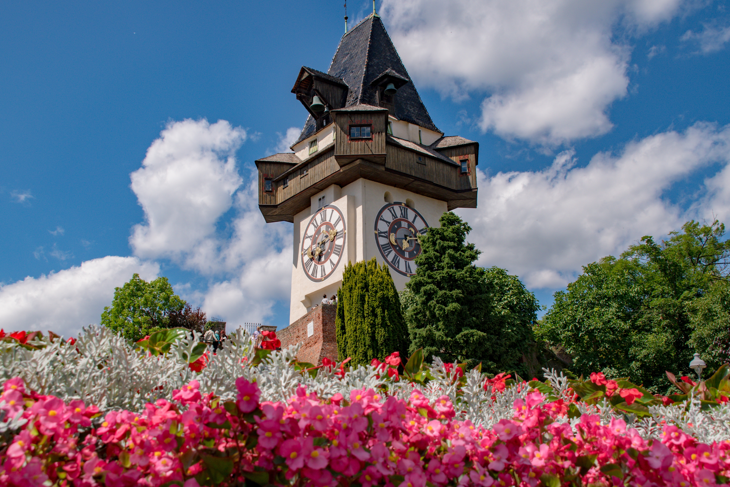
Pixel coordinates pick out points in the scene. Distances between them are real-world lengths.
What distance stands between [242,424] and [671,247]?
30.8 meters

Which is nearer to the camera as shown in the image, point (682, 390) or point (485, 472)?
point (485, 472)

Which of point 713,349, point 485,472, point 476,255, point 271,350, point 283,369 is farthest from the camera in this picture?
point 713,349

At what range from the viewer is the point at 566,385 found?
3.32 meters

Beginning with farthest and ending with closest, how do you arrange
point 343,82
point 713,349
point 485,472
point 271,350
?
point 343,82 > point 713,349 > point 271,350 > point 485,472

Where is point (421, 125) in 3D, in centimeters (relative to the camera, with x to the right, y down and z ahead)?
(237, -493, 2334)

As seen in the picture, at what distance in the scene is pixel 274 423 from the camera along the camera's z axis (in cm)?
156

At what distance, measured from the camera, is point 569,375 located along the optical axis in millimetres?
4409

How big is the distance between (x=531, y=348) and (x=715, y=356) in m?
6.19

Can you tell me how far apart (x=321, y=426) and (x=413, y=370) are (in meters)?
1.66

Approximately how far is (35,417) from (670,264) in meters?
30.3

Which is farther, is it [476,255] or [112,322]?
[112,322]

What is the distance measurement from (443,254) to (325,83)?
36.2 feet

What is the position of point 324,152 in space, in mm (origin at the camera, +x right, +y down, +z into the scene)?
(-1528, -3374, 20638)

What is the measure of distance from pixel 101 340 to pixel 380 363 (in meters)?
1.48

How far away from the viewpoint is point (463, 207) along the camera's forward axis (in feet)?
77.5

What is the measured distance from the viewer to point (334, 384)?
2338mm

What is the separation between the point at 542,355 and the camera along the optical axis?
23279 mm

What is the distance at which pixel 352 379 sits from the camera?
2522 mm

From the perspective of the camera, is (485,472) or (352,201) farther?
(352,201)

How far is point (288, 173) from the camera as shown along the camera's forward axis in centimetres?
2215

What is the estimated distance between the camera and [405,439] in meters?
1.93

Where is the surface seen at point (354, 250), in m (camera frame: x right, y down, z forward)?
(-0.36, 0.24, 19.57)
